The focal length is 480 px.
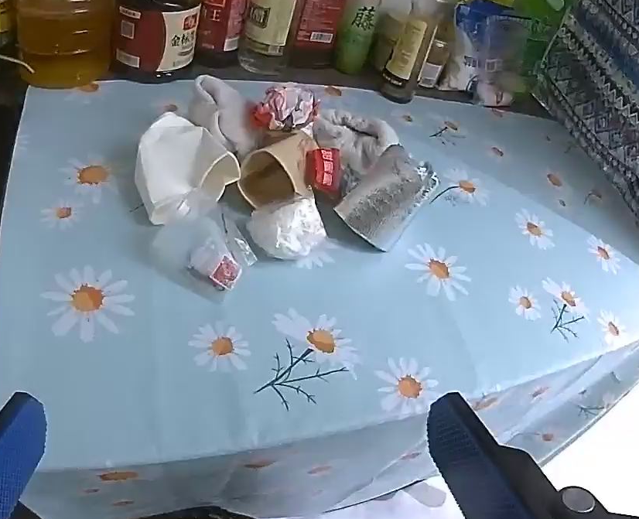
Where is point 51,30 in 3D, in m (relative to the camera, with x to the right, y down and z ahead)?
(-0.271, -0.246, 0.403)

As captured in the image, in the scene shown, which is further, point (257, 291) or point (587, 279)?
point (587, 279)

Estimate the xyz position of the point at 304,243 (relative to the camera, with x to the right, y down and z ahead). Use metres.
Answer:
(-0.012, -0.013, 0.374)

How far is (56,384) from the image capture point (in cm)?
26.6

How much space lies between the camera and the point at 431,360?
372 millimetres

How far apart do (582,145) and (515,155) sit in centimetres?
23.7

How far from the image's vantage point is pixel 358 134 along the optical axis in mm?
479

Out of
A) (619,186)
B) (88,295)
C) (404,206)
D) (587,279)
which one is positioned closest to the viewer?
(88,295)

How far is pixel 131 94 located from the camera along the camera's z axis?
0.480 metres

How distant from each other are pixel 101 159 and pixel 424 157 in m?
0.364

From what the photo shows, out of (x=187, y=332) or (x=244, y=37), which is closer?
(x=187, y=332)

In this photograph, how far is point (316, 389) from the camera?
326 millimetres

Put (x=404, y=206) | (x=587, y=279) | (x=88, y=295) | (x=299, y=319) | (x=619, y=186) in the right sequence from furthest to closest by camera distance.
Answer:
(x=619, y=186) > (x=587, y=279) > (x=404, y=206) > (x=299, y=319) > (x=88, y=295)

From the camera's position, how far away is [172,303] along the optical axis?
0.333m

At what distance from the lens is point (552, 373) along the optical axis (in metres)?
0.411

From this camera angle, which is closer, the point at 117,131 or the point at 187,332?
the point at 187,332

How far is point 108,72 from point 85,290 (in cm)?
31.7

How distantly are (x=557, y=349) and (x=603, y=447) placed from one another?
4.705 feet

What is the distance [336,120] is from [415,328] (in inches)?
8.82

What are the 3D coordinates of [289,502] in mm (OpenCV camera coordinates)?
(-28, 304, 545)

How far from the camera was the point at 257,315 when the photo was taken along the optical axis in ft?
1.150

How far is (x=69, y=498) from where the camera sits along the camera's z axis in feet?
0.972

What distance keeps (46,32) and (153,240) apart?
275mm
